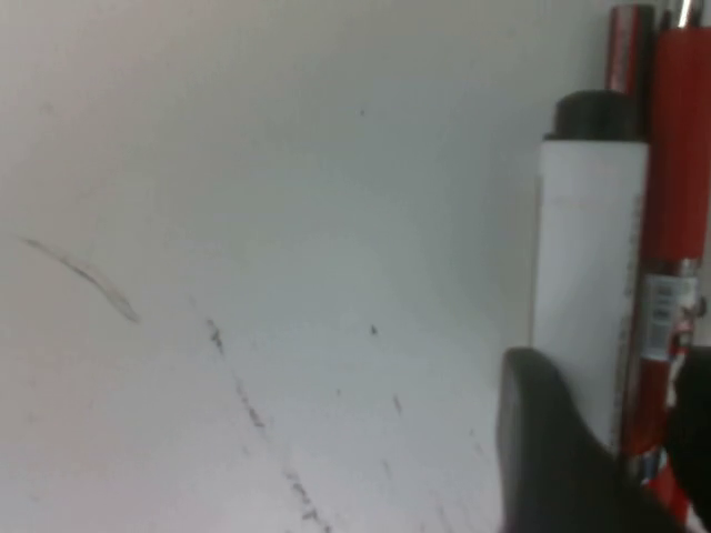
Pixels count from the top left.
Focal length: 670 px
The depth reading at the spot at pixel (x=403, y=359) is 13.1 cm.
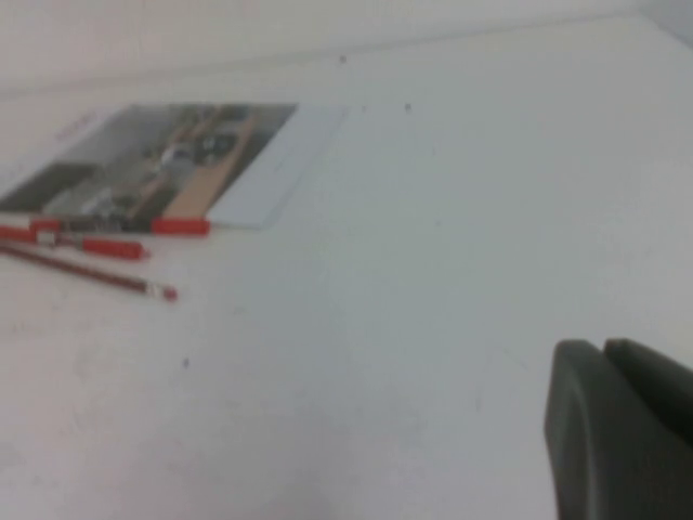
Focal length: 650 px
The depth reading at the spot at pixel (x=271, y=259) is 42.2 cm.
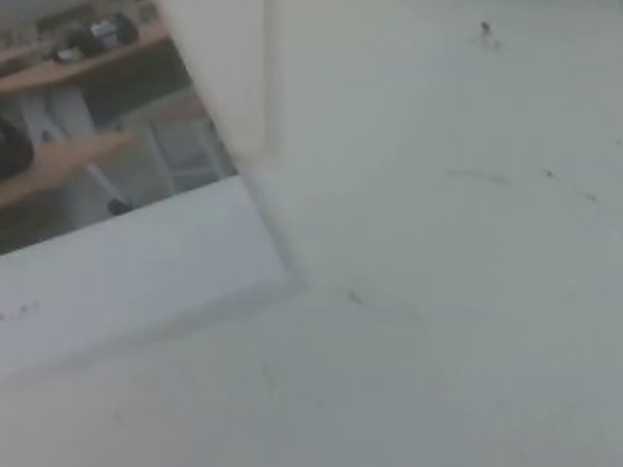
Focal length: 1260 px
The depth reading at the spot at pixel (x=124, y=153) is 46.8 cm.
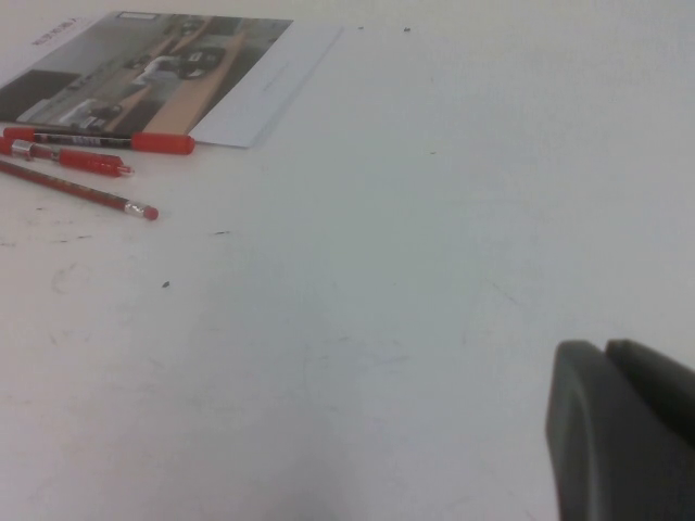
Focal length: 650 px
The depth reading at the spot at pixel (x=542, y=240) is 34.7 cm.
